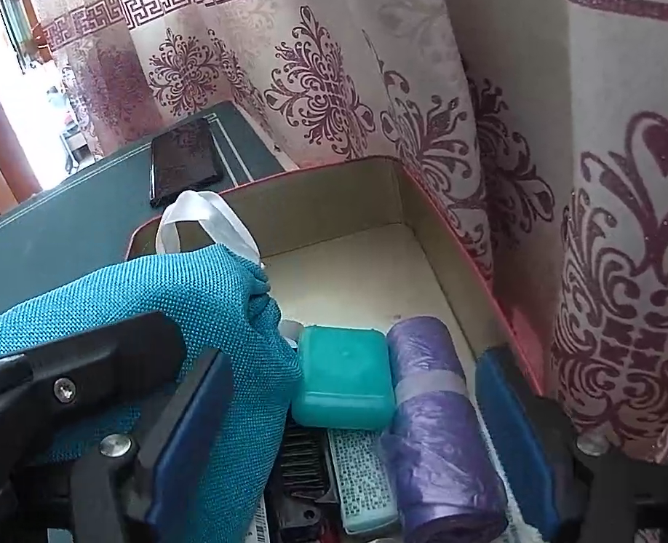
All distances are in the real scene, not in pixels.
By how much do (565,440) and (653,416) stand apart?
3.60 inches

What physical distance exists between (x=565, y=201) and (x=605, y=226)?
6.1 centimetres

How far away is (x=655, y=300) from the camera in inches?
3.88

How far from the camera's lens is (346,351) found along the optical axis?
0.179 meters

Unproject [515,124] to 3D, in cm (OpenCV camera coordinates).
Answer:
(7.4, -6.0, 16.6)

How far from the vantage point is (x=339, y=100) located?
327 millimetres

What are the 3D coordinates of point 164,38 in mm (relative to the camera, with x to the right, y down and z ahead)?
(-230, -304, 507)

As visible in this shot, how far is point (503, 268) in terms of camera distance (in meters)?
0.238

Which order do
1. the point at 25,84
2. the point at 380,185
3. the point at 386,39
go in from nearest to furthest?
1. the point at 386,39
2. the point at 380,185
3. the point at 25,84

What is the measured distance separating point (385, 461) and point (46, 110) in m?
3.465

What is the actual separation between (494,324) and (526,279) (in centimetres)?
6.1

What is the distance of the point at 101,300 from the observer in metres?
0.113

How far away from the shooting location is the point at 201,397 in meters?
0.095

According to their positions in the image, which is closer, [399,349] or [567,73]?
[567,73]

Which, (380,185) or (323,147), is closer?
(380,185)

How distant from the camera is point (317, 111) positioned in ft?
1.163

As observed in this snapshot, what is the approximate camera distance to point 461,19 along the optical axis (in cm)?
15.4

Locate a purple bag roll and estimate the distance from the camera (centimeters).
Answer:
(439,442), 14.1 centimeters
